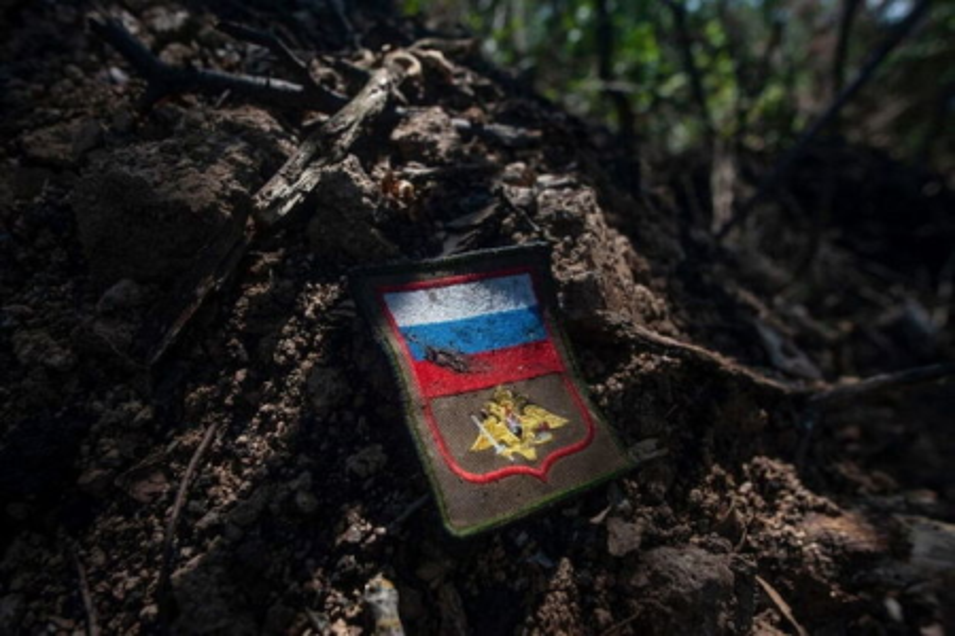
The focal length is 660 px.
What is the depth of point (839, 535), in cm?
25.2
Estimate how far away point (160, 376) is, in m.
0.223
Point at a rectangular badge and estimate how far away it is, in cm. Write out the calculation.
Location: (489, 384)
Edge pixels: (429, 261), (546, 503)
Size in pixels = sqrt((546 - 429)^2 + (503 - 261)^2) = 269 px
Actual size ≈ 9.1 cm
Depth = focal length * actual size / size in pixels = 660 * 9.1 / 269 = 22.3 cm
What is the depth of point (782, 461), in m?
0.275
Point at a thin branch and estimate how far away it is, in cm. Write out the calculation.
Location: (270, 208)
Edge pixels: (143, 348), (408, 56)
Size in pixels = sqrt((408 - 143)^2 + (348 - 56)^2) = 394 px
Actual size ≈ 14.6 cm
Depth = focal length * actual size / size in pixels = 660 * 14.6 / 394 = 24.5 cm
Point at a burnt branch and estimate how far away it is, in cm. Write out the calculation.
Location: (209, 79)
Edge pixels: (90, 28), (340, 107)
Size in pixels = sqrt((340 - 90)^2 + (107 - 28)^2) = 262 px
Actual size ≈ 11.0 cm
Depth = focal length * actual size / size in pixels = 660 * 11.0 / 262 = 27.7 cm
